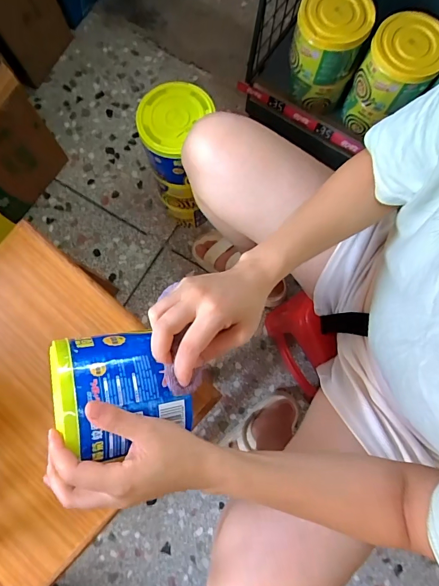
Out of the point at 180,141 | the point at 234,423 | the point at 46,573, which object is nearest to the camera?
the point at 46,573

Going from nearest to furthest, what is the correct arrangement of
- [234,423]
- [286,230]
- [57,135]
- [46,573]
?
1. [286,230]
2. [46,573]
3. [234,423]
4. [57,135]

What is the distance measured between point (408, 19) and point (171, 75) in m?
0.638

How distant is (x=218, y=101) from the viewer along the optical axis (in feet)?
3.306

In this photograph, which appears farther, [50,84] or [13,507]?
[50,84]

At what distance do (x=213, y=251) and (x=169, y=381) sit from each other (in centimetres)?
56.0

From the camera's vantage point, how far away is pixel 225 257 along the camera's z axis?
86.9 cm

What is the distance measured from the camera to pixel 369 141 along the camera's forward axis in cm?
41.4

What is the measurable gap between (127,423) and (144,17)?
118.8 cm

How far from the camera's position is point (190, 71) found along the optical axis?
1.032 m

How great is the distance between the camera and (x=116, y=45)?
1.078 meters

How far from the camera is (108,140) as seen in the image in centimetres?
99.2

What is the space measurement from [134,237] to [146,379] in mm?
665

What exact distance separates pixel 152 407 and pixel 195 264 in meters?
0.622

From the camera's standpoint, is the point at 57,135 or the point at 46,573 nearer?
the point at 46,573

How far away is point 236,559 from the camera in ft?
1.385

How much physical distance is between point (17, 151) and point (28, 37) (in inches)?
13.19

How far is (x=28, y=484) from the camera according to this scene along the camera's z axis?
461mm

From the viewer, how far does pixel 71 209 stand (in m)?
0.956

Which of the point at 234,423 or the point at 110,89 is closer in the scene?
the point at 234,423

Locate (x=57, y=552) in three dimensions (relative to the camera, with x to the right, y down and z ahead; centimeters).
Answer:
(-19.6, 31.3, 44.2)

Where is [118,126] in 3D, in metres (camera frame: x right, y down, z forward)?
(-0.274, -0.451, 0.994)

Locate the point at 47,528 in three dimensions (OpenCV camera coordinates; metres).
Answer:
(-0.211, 0.288, 0.448)
